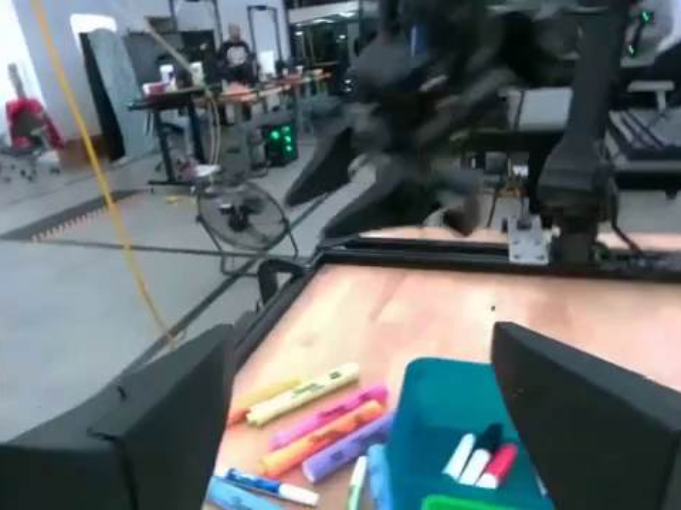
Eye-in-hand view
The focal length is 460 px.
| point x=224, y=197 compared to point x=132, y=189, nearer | point x=224, y=197 |
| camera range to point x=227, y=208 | 2.60 m |
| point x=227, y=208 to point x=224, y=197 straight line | 0.10 m |
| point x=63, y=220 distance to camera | 3.83 m |
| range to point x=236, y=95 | 4.06 m |
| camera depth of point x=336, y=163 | 0.37 m |
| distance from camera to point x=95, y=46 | 4.52 m |
